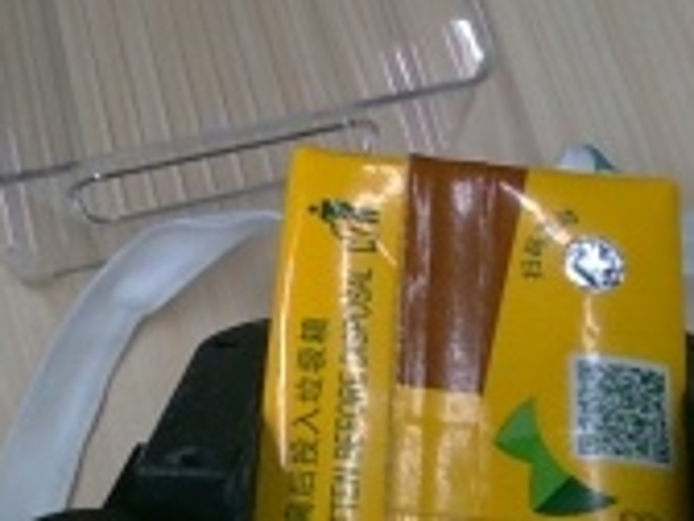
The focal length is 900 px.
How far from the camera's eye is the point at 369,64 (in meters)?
0.33

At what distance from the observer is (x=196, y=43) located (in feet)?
1.07

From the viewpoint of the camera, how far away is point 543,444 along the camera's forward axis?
71 mm

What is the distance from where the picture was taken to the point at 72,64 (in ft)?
1.05

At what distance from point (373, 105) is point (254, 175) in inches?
1.97

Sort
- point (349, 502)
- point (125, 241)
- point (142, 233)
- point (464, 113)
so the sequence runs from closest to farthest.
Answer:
point (349, 502)
point (142, 233)
point (125, 241)
point (464, 113)

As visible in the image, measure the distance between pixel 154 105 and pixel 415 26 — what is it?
3.87 inches

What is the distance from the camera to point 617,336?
0.244 feet

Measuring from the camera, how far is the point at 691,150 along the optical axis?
32.4cm

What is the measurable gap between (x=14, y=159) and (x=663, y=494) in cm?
27.9

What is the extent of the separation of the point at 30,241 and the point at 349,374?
0.25 m

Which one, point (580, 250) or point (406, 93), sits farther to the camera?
point (406, 93)

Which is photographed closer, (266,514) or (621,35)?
(266,514)

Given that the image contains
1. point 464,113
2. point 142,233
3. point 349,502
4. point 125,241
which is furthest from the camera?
point 464,113

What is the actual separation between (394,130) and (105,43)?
0.351ft

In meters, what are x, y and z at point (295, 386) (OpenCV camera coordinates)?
(-0.004, 0.010, 0.074)

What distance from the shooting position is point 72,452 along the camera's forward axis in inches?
10.80

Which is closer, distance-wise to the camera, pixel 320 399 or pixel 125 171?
pixel 320 399

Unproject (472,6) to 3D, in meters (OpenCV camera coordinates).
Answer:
(0.047, -0.094, 0.339)

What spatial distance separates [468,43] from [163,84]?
11.1 cm

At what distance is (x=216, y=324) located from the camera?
0.29 meters

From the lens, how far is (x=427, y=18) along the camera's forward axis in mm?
336

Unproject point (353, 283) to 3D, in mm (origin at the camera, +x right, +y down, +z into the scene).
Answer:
(1, 2, 77)
